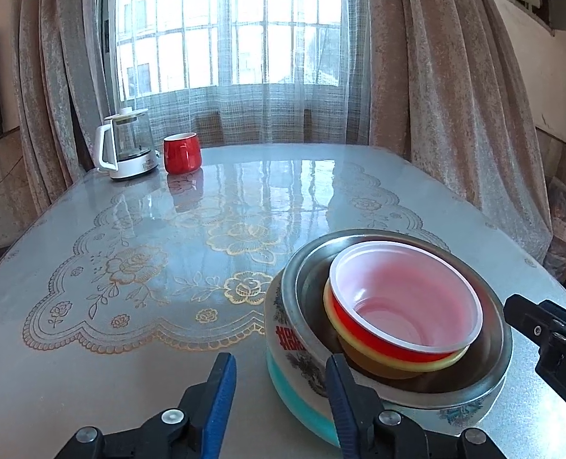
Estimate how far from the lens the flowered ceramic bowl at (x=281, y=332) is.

roughly 187 millimetres

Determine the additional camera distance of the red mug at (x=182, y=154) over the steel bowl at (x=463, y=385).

roughly 490 millimetres

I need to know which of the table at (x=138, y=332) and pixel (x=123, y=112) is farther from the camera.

pixel (x=123, y=112)

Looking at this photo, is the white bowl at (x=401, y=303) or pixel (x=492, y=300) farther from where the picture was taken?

the white bowl at (x=401, y=303)

